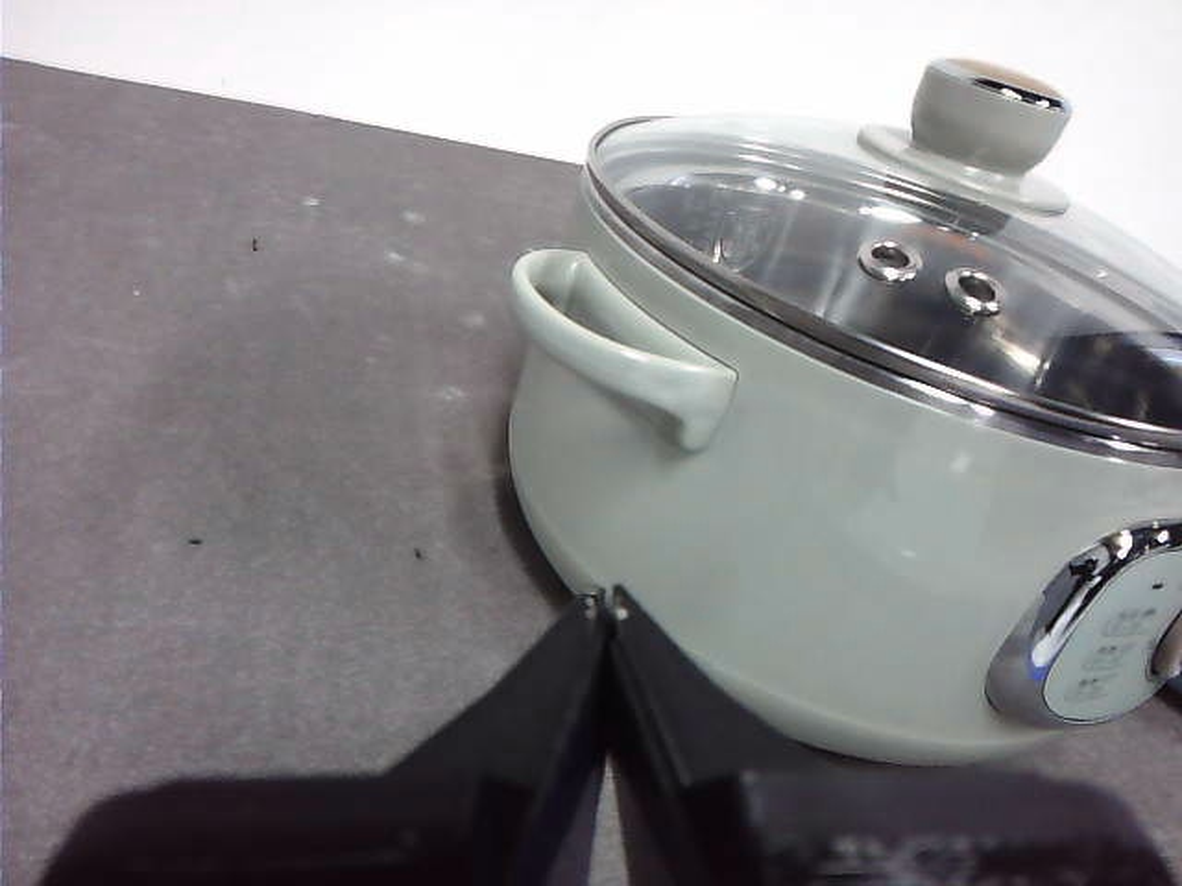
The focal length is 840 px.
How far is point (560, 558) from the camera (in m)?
0.290
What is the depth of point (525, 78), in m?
0.733
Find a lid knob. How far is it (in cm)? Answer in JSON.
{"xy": [983, 115], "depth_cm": 24.7}
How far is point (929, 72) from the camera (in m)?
0.262
